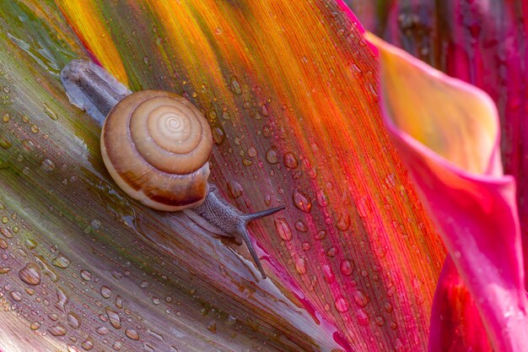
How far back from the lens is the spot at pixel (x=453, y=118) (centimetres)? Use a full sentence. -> The distance between the lens and the spot at pixel (x=453, y=118) is 9.3 cm.
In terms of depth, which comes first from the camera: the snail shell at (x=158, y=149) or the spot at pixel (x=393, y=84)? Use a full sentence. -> Of the snail shell at (x=158, y=149) and the spot at pixel (x=393, y=84), nearest the camera position is the spot at pixel (x=393, y=84).
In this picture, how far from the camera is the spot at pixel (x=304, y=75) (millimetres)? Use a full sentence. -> The spot at pixel (x=304, y=75) is at a depth of 144 mm.
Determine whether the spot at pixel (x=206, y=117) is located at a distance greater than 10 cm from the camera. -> Yep.
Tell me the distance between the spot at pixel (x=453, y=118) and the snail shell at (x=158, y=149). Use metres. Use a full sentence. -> From the spot at pixel (x=453, y=118) to the snail shell at (x=158, y=149) it is 0.075 m.
